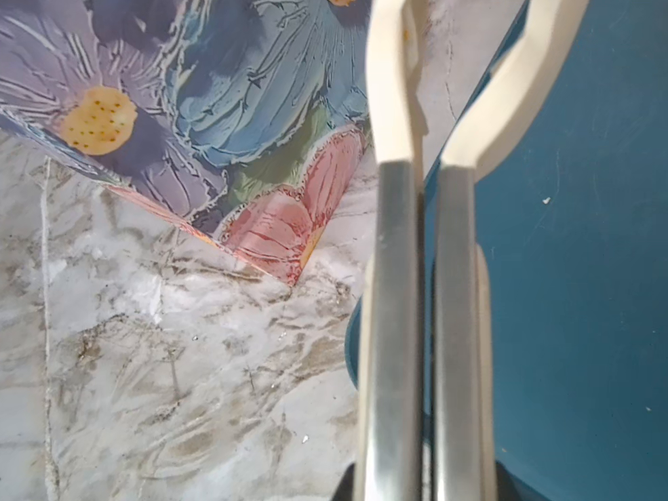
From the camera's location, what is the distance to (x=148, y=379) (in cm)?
33.1

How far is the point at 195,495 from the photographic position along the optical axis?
0.943 feet

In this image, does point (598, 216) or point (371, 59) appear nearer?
point (371, 59)

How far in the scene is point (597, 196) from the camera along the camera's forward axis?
0.227 metres

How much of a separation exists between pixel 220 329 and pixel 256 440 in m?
0.072

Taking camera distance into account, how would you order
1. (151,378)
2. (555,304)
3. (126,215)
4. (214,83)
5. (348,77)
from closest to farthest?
(214,83)
(555,304)
(348,77)
(151,378)
(126,215)

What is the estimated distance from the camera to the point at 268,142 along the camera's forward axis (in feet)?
0.761

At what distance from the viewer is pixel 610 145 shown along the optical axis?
0.232 m

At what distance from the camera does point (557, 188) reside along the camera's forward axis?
0.239 meters

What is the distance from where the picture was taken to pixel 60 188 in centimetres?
44.4

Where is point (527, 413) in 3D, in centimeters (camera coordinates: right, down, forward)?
(9.5, 7.5, 21.3)

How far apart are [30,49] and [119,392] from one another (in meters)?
0.236

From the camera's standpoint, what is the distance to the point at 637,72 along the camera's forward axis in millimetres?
238

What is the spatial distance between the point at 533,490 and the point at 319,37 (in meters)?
0.226

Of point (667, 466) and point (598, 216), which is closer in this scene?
point (667, 466)

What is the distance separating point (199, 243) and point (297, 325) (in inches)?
4.07

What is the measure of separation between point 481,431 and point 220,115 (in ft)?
0.569

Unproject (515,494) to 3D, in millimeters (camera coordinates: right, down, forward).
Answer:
(33, 40, 78)

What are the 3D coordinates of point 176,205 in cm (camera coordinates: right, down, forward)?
(-6.5, -1.9, 21.7)

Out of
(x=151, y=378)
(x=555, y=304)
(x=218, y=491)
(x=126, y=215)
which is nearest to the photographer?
(x=555, y=304)

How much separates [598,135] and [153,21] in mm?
223

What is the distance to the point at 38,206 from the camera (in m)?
0.448

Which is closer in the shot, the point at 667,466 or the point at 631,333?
the point at 667,466
